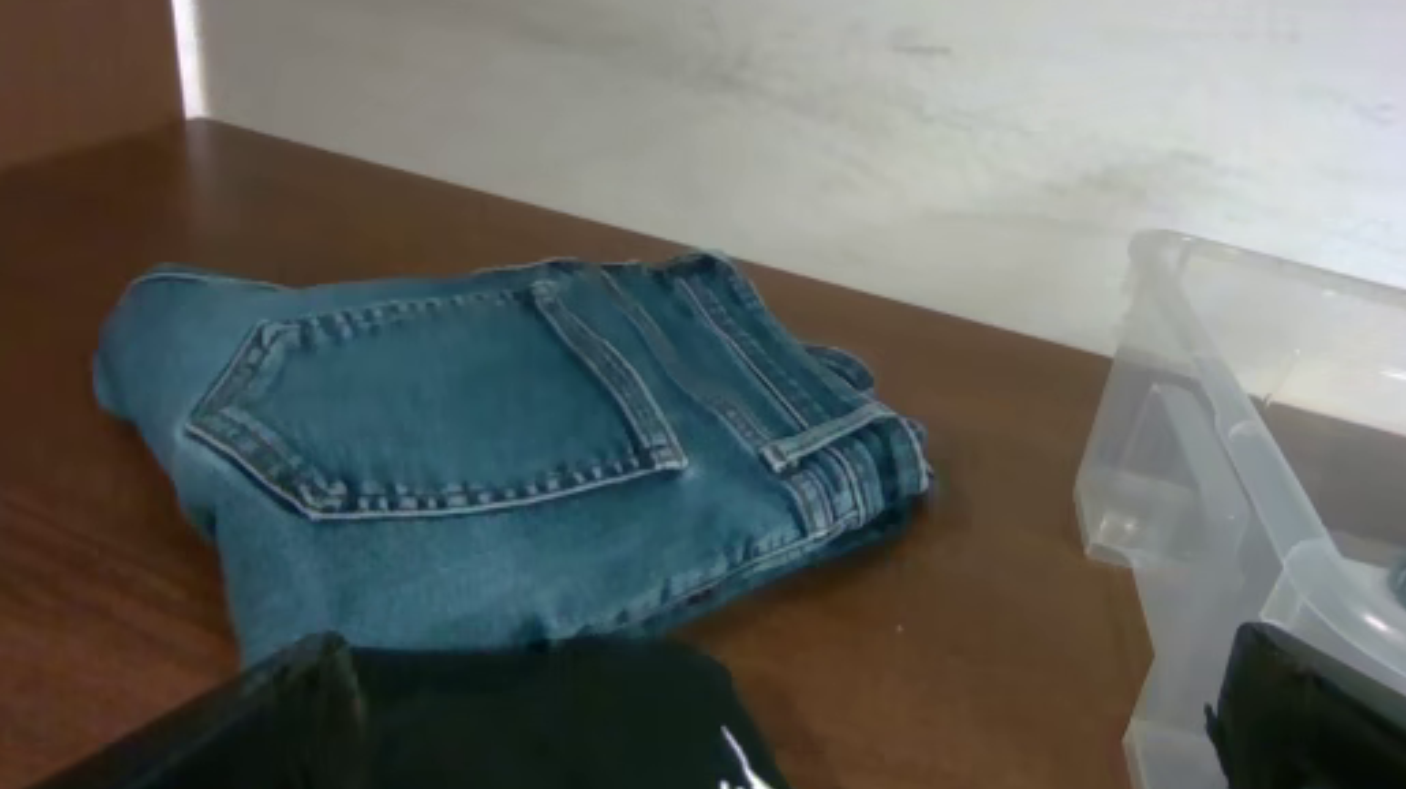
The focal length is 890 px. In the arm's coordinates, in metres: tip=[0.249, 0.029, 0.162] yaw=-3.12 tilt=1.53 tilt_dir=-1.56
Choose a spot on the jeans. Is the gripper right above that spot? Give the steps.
Jeans: at (503, 457)
Spot straight below the gripper: below the image
Offset right in the image: about -0.080 m
Offset up in the image: about 0.189 m
Image right, in the arm's axes = (cos(yaw), sin(yaw)) = (cos(-3.12), sin(-3.12)) = (-1.000, -0.022)
Image up, in the arm's axes = (-sin(yaw), cos(yaw)) = (0.022, -1.000)
Move = offset right * image right + offset up * image up = -0.080 * (-1.000, -0.022) + 0.189 * (0.022, -1.000) = (0.084, -0.187) m
Goal = tip + move = (0.249, 0.029) + (0.084, -0.187) = (0.333, -0.158) m
Distance to move = sqrt(0.084^2 + (-0.187)^2) = 0.205 m
Lined up (within 0.02 m)? 0.205 >= 0.02, so no
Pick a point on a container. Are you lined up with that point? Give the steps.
Container: at (1339, 416)
Spot straight below the gripper: below the image
Offset right in the image: about 0.290 m
Offset up in the image: about 0.298 m
Image right, in the arm's axes = (cos(yaw), sin(yaw)) = (cos(-3.12), sin(-3.12)) = (-1.000, -0.022)
Image up, in the arm's axes = (-sin(yaw), cos(yaw)) = (0.022, -1.000)
Move = offset right * image right + offset up * image up = 0.290 * (-1.000, -0.022) + 0.298 * (0.022, -1.000) = (-0.283, -0.304) m
Goal = tip + move = (0.249, 0.029) + (-0.283, -0.304) = (-0.034, -0.275) m
Distance to move = sqrt((-0.283)^2 + (-0.304)^2) = 0.415 m
Lined up (within 0.02 m)? 0.415 >= 0.02, so no
